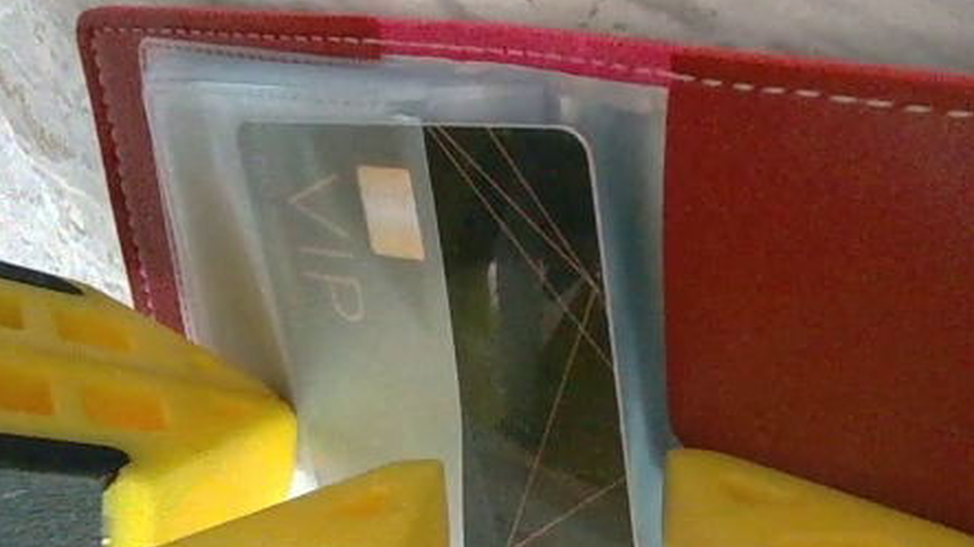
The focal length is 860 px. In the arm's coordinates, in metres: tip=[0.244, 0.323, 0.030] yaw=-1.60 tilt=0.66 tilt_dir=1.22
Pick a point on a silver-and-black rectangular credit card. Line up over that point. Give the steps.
Silver-and-black rectangular credit card: at (511, 304)
Going straight down, the gripper lands at: (574, 478)
Gap right in the image ≈ -0.007 m
Gap up in the image ≈ 0.021 m
Image right, in the arm's axes = (cos(yaw), sin(yaw)) = (cos(-1.60), sin(-1.60)) = (-0.029, -1.000)
Image up, in the arm's axes = (-sin(yaw), cos(yaw)) = (1.000, -0.029)
Move = gap right × image right + gap up × image up = -0.007 × (-0.029, -1.000) + 0.021 × (1.000, -0.029) = (0.021, 0.006) m
New position = tip + move = (0.244, 0.323) + (0.021, 0.006) = (0.265, 0.329) m
Length of the move = √(0.021² + 0.006²) = 0.022 m
Lined up before moving (within 0.02 m)? 0.022 ≥ 0.02, so no
